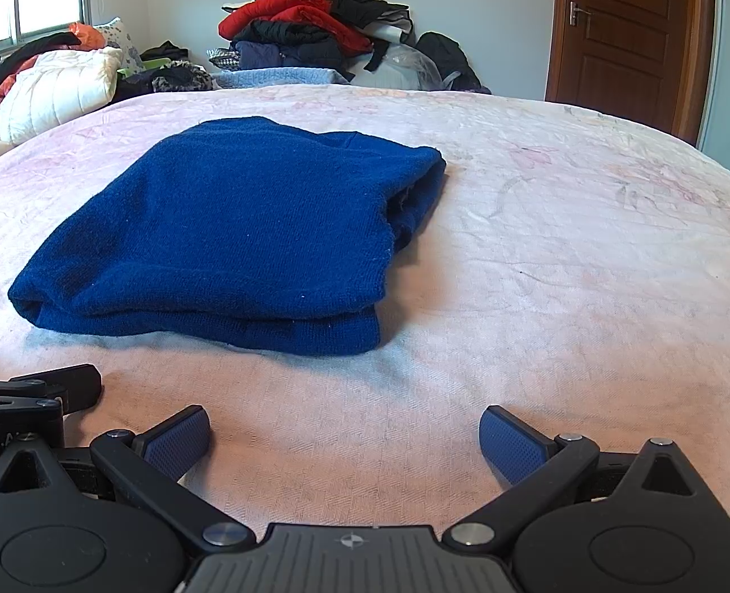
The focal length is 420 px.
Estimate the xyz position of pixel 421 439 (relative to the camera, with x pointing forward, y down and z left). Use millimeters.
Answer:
(141, 50, -20)

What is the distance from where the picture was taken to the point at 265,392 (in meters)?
0.155

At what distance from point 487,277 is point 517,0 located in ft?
7.853

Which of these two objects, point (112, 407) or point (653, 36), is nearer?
point (112, 407)

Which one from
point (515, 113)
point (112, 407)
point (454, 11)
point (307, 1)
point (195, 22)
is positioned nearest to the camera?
point (112, 407)

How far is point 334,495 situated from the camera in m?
0.123

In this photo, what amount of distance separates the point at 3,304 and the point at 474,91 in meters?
2.174

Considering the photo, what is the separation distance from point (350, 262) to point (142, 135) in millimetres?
476

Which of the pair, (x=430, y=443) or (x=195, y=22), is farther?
(x=195, y=22)

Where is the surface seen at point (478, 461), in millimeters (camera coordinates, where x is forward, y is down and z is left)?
(133, 56, -39)

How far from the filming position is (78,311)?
6.63 inches

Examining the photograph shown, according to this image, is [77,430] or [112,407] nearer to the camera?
[77,430]

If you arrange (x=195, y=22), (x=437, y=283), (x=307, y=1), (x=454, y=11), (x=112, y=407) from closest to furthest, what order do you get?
(x=112, y=407) → (x=437, y=283) → (x=307, y=1) → (x=454, y=11) → (x=195, y=22)

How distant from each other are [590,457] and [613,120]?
2.594ft

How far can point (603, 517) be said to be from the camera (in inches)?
2.13

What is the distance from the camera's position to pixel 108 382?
155 millimetres

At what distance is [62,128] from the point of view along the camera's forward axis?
0.602 m

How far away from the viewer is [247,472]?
0.128 meters

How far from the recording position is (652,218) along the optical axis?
0.301 metres

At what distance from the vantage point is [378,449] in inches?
5.41

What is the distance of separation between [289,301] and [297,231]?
0.155 ft

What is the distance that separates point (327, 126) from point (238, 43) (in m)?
1.584

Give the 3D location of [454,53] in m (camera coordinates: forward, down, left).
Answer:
(1.908, -1.270, -0.475)
